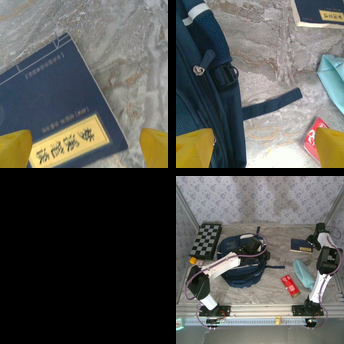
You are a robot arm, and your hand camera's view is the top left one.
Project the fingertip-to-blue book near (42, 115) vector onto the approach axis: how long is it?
1.9 in

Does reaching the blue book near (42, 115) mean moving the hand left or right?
Left

